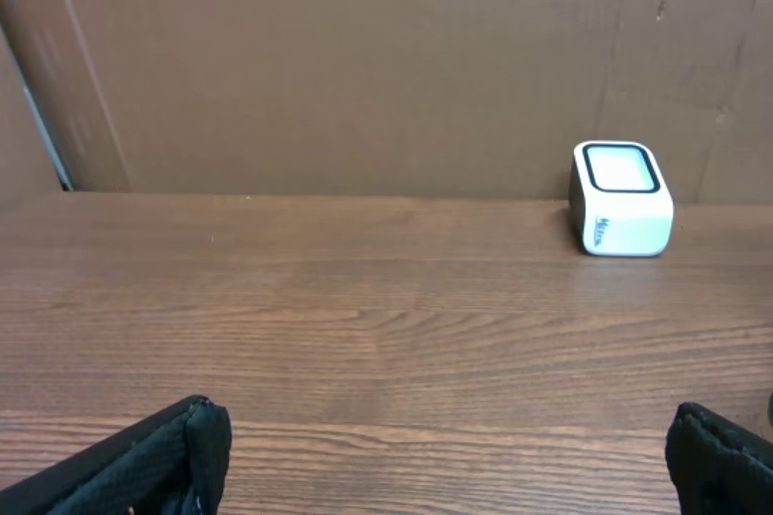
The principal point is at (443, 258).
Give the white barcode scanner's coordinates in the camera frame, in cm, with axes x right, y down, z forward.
(18.1, -5.9, 47.2)
